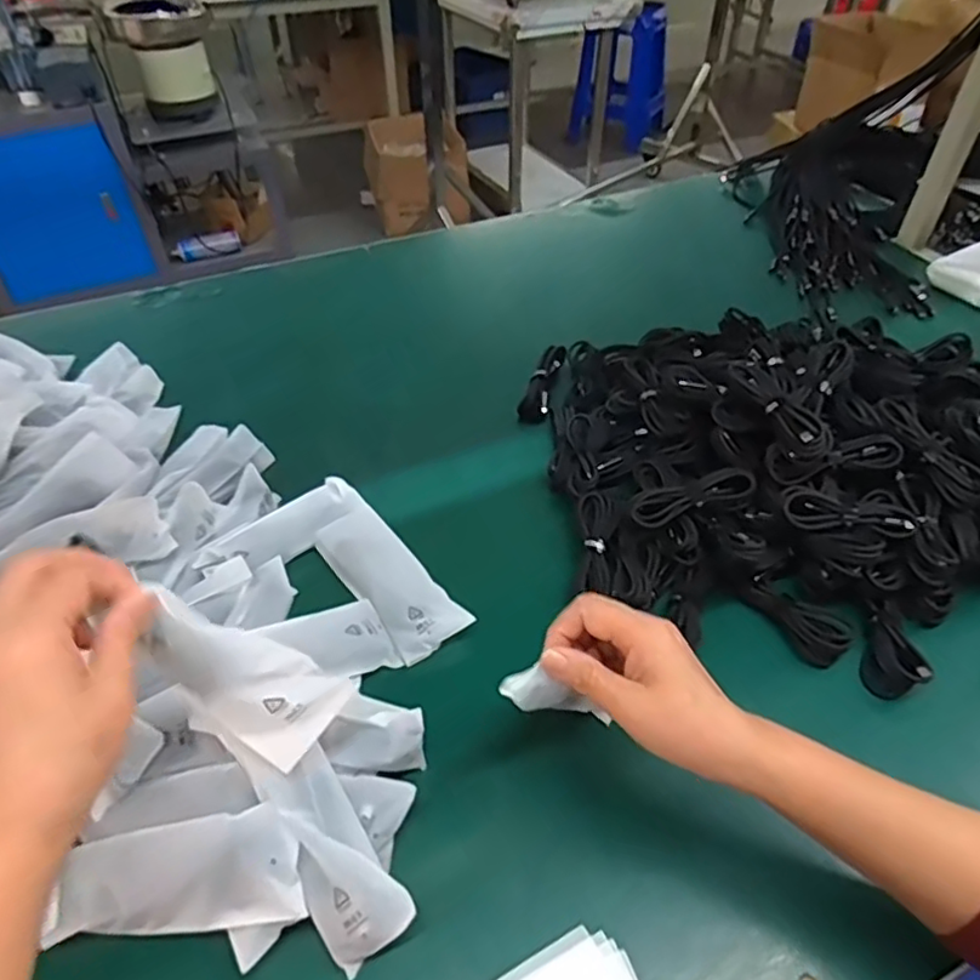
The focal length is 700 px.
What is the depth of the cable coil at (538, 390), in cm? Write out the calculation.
Endpoints: (555, 345), (528, 424)
True size ~ 9.4 cm
Size in pixels = sqrt((555 - 528)**2 + (424 - 345)**2) = 83 px
Distance = focal length * true size / size in pixels = 700 * 9.4 / 83 = 79.3 cm
